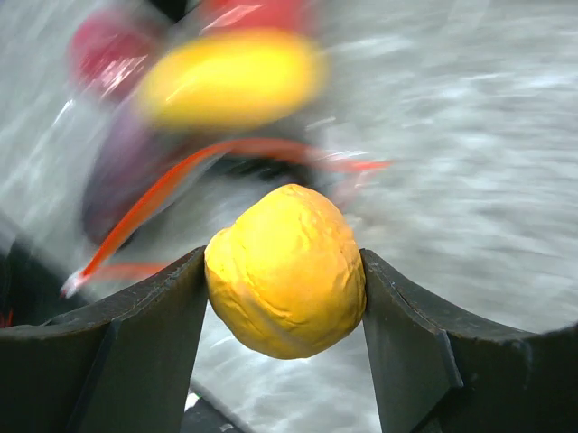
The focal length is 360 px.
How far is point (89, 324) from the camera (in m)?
0.071
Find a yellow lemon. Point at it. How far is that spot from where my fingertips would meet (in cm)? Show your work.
Where the fingertips would meet: at (283, 258), depth ≈ 14.9 cm
Yellow lemon: at (284, 270), depth ≈ 11.5 cm
Forward = object depth - fingertip depth = 11.5 - 14.9 = -3.4 cm
Right of the fingertips ≈ 0.1 cm
Down from the fingertips ≈ -0.1 cm
Total distance = sqrt(forward^2 + right^2 + down^2) = sqrt((-3.4)^2 + 0.1^2 + (-0.1)^2) = 3.4 cm
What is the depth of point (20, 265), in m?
0.325
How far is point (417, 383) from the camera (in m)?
0.075
